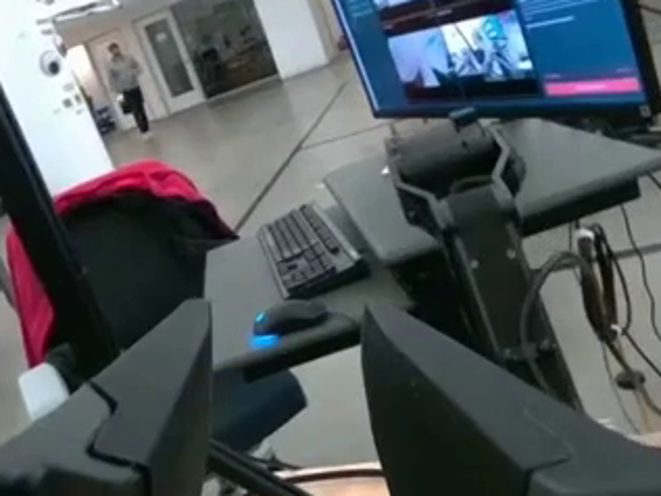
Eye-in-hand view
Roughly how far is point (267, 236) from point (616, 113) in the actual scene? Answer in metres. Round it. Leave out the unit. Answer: 0.77
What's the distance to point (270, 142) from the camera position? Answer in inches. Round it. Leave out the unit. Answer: 217
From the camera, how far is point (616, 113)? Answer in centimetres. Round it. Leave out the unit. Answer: 93
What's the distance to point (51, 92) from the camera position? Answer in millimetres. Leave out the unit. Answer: 4170
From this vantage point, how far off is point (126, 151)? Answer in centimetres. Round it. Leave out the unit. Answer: 547
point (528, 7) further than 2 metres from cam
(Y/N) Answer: N.
